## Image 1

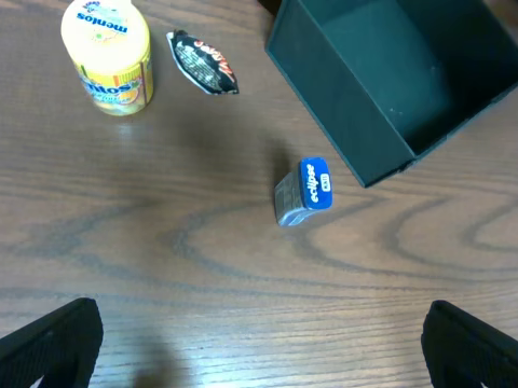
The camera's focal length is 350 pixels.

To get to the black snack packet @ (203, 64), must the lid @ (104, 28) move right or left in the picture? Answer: right
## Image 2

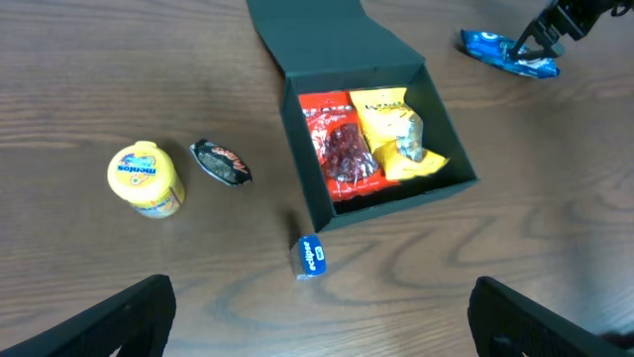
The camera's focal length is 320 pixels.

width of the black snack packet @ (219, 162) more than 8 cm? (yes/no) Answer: no
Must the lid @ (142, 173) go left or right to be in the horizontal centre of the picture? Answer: right
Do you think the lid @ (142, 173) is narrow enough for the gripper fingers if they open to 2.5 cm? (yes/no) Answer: no
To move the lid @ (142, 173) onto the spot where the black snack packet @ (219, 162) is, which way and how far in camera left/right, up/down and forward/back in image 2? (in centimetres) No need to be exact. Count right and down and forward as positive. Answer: (+4, -2, +10)
